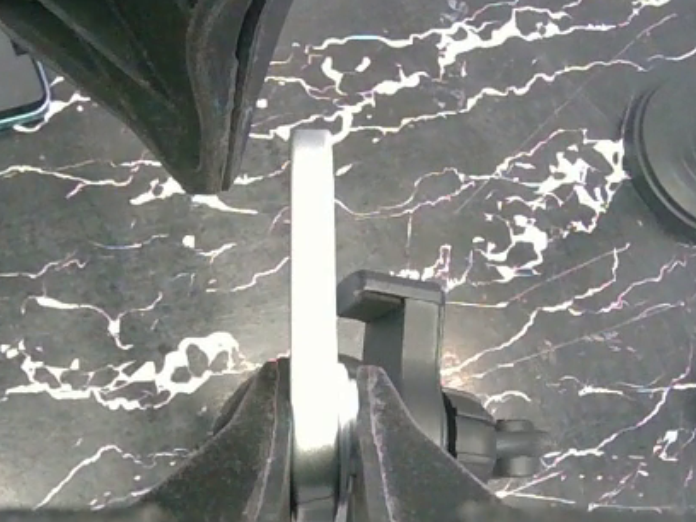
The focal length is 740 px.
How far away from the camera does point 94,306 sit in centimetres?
36.2

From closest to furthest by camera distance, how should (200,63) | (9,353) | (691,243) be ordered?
(200,63) → (9,353) → (691,243)

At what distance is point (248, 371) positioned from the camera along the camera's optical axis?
370mm

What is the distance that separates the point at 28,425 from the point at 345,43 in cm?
27.3

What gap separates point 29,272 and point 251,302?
0.110 m

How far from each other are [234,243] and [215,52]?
9.12 inches

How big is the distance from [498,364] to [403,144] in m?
0.136

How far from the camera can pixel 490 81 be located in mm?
456

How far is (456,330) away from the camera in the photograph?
0.403 metres

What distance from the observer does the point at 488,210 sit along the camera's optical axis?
43.0 centimetres

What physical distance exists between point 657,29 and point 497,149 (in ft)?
0.523

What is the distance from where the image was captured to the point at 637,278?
440mm

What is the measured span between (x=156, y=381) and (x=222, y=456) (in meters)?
0.277

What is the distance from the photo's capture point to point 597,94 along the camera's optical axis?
0.473 m

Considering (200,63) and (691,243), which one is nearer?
(200,63)

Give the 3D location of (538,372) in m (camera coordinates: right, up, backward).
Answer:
(0.105, -0.062, -0.407)

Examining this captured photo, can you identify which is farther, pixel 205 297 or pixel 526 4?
pixel 526 4

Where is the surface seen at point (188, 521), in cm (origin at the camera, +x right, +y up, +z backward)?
(-1.6, -2.6, -7.3)

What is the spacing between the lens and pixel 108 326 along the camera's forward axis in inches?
14.18

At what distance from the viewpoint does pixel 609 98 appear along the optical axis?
47.5 centimetres

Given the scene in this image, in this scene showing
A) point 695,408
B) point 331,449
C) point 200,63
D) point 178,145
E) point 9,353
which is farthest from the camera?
point 695,408

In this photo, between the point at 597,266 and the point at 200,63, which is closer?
the point at 200,63

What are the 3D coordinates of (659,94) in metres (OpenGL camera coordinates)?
(0.194, 0.103, -0.464)
